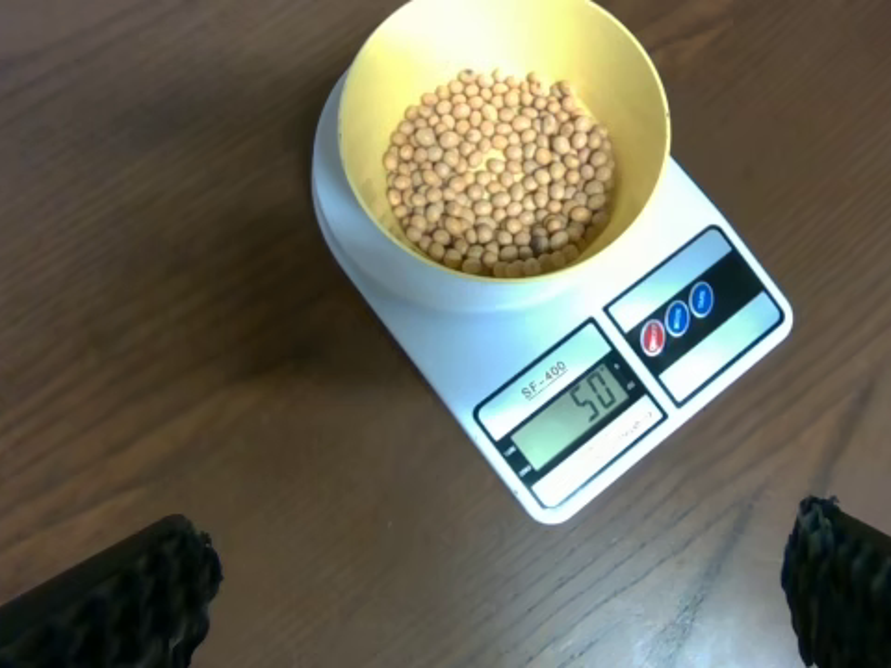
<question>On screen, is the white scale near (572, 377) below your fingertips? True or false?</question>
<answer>False.</answer>
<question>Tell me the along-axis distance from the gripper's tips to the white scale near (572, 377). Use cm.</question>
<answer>15.7 centimeters ahead.</answer>
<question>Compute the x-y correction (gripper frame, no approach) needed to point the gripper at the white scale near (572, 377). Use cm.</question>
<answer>In the gripper's own frame, pointing the fingers straight at the white scale near (572, 377) calls for a shift of 3.1 centimeters right and 6.0 centimeters down.</answer>
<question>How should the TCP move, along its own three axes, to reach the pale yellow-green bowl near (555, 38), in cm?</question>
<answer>Go 2.3 centimeters right, 7.3 centimeters up and 20.1 centimeters forward.</answer>
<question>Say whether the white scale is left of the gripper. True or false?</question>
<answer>False</answer>
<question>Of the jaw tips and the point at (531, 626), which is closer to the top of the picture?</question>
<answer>The jaw tips are closer to the top edge than the point at (531, 626).</answer>
